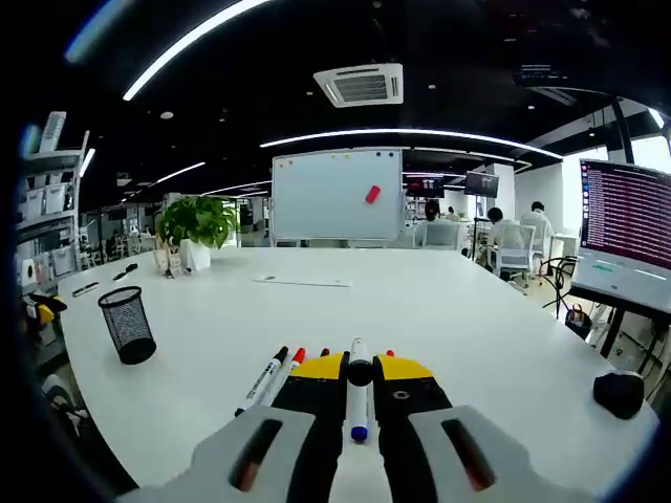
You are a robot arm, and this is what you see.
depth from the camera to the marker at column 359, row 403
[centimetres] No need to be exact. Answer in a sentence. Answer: Looking through the camera, the marker at column 359, row 403 is about 18 cm away.
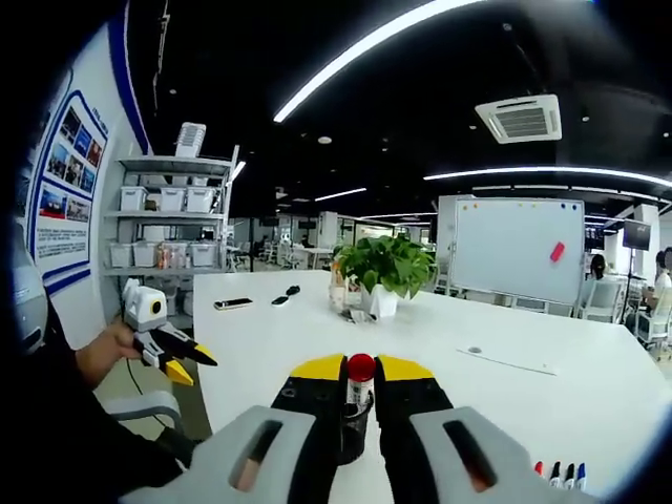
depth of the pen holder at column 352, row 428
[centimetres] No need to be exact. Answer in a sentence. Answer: Looking through the camera, the pen holder at column 352, row 428 is about 18 cm away.
